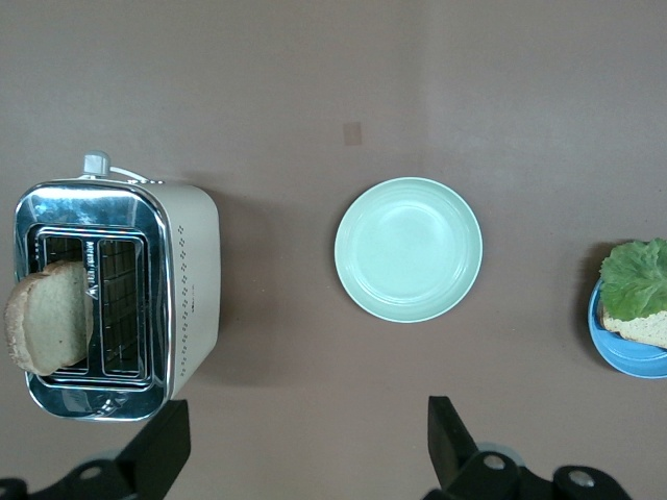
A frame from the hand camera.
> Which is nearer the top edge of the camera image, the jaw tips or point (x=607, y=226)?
point (x=607, y=226)
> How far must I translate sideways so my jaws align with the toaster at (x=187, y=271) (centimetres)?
left by 15.0 cm
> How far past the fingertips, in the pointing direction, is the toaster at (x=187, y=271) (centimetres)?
27.0 cm
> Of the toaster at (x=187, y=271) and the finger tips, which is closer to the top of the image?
the toaster at (x=187, y=271)
